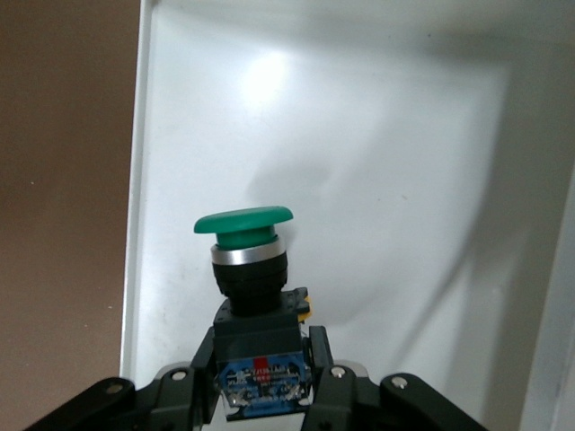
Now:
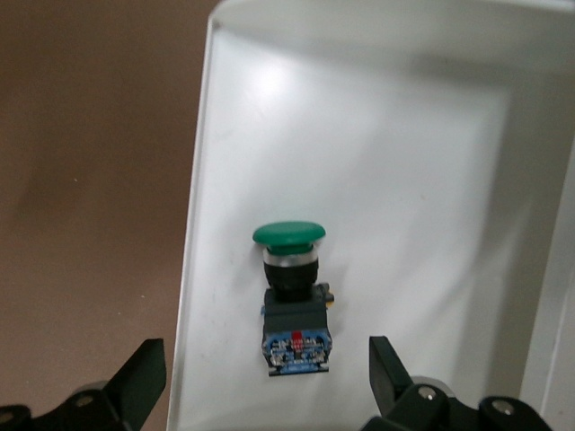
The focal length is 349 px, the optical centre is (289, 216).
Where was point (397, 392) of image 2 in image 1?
on the gripper
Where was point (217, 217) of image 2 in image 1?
[165, 225]
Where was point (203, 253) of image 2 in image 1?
[150, 267]
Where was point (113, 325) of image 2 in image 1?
[80, 338]
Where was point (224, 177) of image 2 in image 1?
[170, 178]
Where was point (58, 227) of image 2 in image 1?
[16, 234]
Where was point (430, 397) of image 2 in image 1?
on the gripper
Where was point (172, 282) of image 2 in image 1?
hidden
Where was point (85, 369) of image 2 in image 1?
[53, 385]
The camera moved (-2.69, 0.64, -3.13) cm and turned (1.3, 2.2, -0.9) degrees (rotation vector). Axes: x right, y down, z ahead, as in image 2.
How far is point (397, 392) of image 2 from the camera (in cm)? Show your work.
Match in image 1: it moves with the camera, so can't triangulate
Depth ≈ 11.2 cm
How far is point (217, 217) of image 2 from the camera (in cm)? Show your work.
Match in image 1: (165, 225)
Lens distortion: small
Without the rotation = (165, 225) rotated by (-1.3, -2.2, 0.9) degrees = (149, 231)
Parallax in x = 149 − 217 = -68 px
Pixels from centre = 149 − 289 = -140 px
Depth = (focal length × move right − pixels from centre × move ahead) ÷ parallax = (349 × (-2.69) − (-140) × (-3.13)) ÷ (-68) = (-938.81 − 438.2) ÷ (-68) = -1377.01 ÷ (-68) = 20.3 cm
